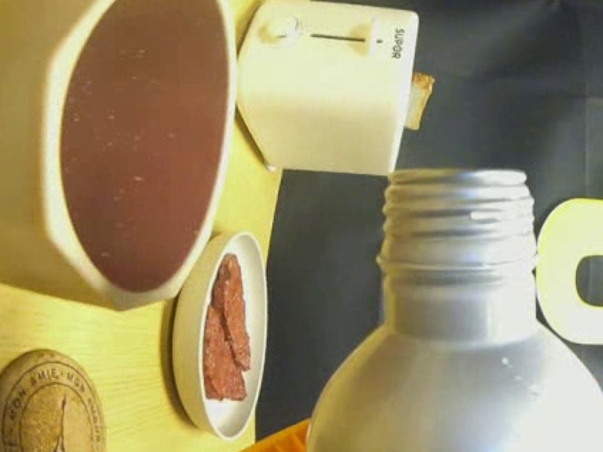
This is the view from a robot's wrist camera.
Prompt: Estimate the camera's range to the white toaster at x=328, y=87. [millimetres] Tell me briefly.
Response: Maybe 373 mm.

Prompt: How far is the small white plate at x=221, y=334 from me, looking through this camera in millimetres? Tell me briefly.
Response: 346 mm, roughly.

Prompt: please estimate depth for the silver bottle at x=464, y=422
[millimetres] Tell me briefly.
Response: Estimated at 67 mm.

Prompt: Estimate how far the silver bottle at x=464, y=422 lies from the small white plate at x=221, y=334 in the physical scene. [millimetres] Tell me briefly.
Response: About 298 mm apart.

Prompt: Which of these two is further from the camera: point x=277, y=254, point x=287, y=90? Tell me briefly.
Response: My answer is point x=277, y=254.

Prompt: So which is further, point x=428, y=33 or point x=104, y=300? Tell me briefly.
Response: Looks like point x=428, y=33.

Prompt: Tell me the distance from the viewpoint to point x=535, y=379. [millimetres] Tell me briefly.
Response: 70 mm.

Prompt: Depth estimate for point x=295, y=26, please. [millimetres] Tell me briefly.
Response: I'd estimate 380 mm.

